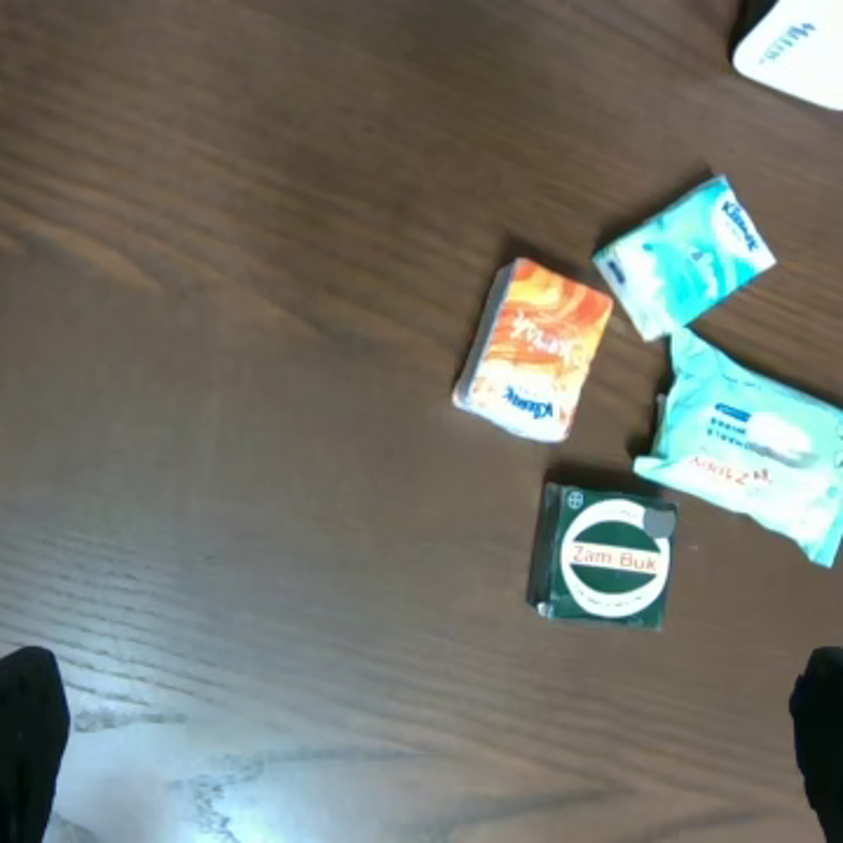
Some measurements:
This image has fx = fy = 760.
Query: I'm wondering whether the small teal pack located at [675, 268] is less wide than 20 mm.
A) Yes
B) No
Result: B) No
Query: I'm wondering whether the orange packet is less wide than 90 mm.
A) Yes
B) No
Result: A) Yes
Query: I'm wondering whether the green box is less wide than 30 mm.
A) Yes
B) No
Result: B) No
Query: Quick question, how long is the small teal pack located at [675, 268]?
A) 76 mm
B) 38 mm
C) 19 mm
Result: A) 76 mm
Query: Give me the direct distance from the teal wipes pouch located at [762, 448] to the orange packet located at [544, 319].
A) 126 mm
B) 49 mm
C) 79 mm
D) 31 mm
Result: A) 126 mm
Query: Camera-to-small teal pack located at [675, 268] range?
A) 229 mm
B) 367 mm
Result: B) 367 mm
